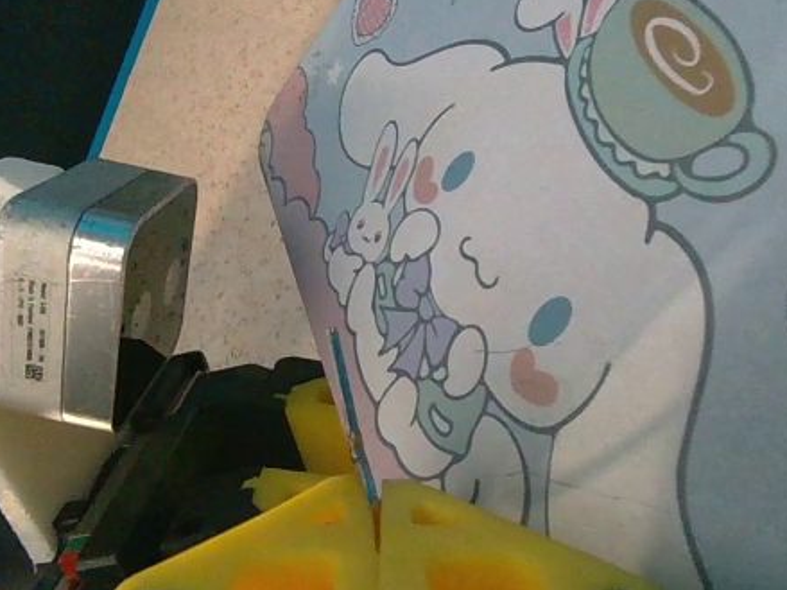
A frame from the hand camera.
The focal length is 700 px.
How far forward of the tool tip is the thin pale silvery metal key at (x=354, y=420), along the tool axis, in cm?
3.4 centimetres.
